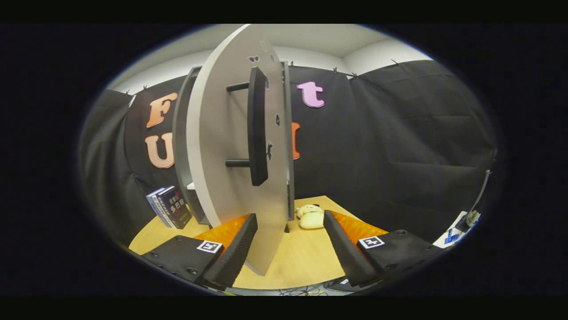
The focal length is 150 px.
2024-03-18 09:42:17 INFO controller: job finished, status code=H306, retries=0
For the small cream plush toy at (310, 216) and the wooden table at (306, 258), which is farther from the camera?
The small cream plush toy.
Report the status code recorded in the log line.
Status code H306
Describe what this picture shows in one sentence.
A gripper's two jaws reach over a wooden table toward an open cabinet door with a black handle, with a plush toy, books and colourful letters on black curtains around it.
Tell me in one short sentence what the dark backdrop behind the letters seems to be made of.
It seems to be made of fabric.
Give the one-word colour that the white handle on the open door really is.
Black
